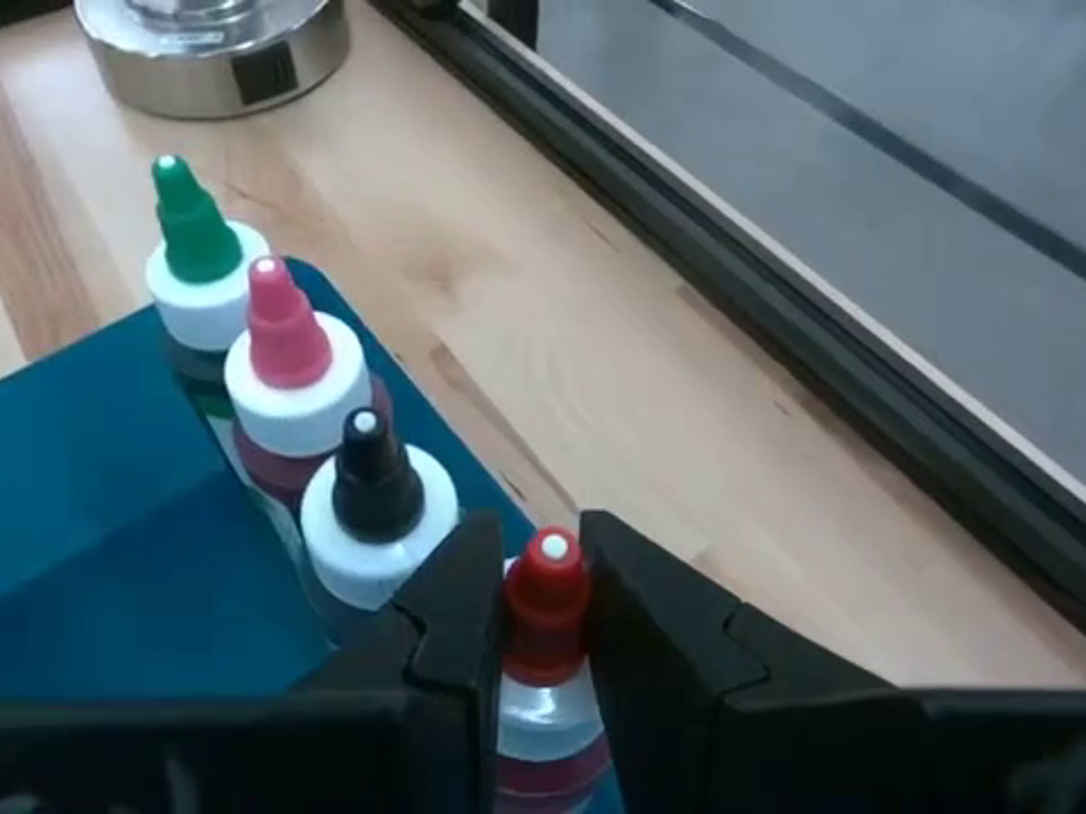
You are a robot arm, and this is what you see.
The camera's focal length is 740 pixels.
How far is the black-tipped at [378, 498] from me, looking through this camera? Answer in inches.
about 4 in
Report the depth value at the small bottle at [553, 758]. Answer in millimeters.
about 105 mm
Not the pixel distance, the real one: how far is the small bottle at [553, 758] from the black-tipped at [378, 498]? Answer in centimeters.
about 5 cm
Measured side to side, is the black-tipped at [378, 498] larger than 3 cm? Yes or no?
no
